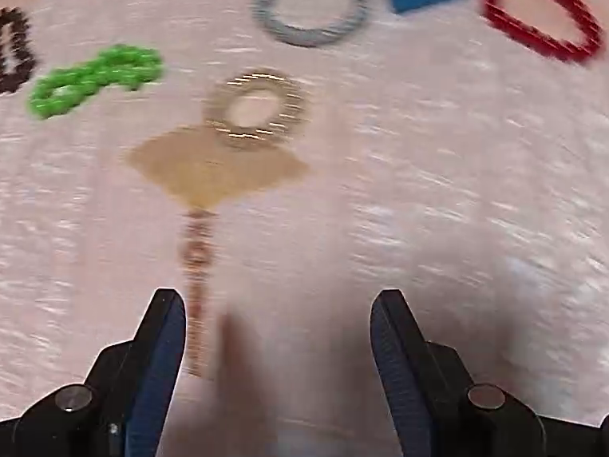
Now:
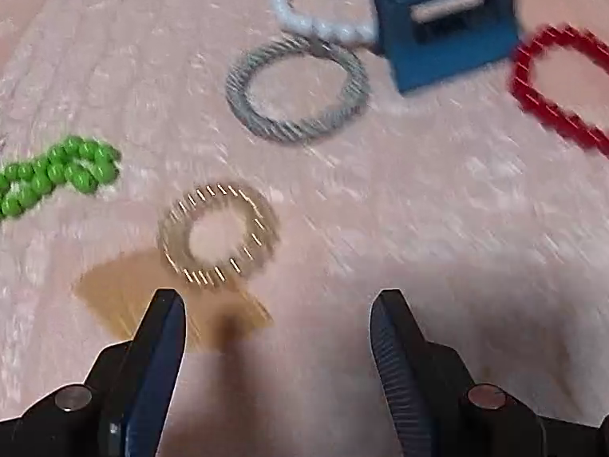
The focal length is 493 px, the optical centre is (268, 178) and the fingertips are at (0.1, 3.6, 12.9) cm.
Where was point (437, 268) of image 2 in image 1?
[434, 126]
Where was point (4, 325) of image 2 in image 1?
[56, 200]
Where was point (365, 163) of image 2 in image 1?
[372, 59]
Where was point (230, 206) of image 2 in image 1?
[266, 87]
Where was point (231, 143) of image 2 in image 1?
[261, 46]
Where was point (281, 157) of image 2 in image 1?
[303, 55]
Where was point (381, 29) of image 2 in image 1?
out of view
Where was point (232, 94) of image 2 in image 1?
[258, 13]
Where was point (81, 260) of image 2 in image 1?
[131, 139]
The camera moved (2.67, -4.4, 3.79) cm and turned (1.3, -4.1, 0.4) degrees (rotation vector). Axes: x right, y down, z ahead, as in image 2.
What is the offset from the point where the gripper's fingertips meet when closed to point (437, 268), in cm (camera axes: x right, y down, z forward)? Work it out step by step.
In image 1: (434, 126)
Lens distortion: small
With the camera's turn undone = (434, 126) rotated by (-1.3, 4.1, -0.4) degrees = (474, 135)
Shift in y = 135 − 268 = -133 px
Pixels from centre = 135 − 178 = -43 px
Depth = (focal length × move down − pixels from centre × move ahead) ÷ shift = (493 × (-4.4) − (-43) × 3.79) ÷ (-133) = (-2169.2 − (-162.97)) ÷ (-133) = -2006.23 ÷ (-133) = 15.1 cm
Right of the camera ≈ 5.5 cm
Down from the camera ≈ 2.9 cm
Offset = (right, down, depth) − fingertips = (5.5, 2.9, 15.1) − (0.1, 3.6, 12.9) = (5.4, -0.7, 2.2) cm
Would the fingertips close on that exact spot? no
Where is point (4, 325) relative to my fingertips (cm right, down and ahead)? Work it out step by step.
In image 1: (56, 200)
Lens distortion: too large to triangulate
Depth ≈ 16.9 cm
Right of the camera ≈ -10.5 cm
Down from the camera ≈ 5.8 cm
Offset = (right, down, depth) − fingertips = (-10.5, 5.8, 16.9) − (0.1, 3.6, 12.9) = (-10.6, 2.2, 4.0) cm
Would the fingertips close on that exact spot? no
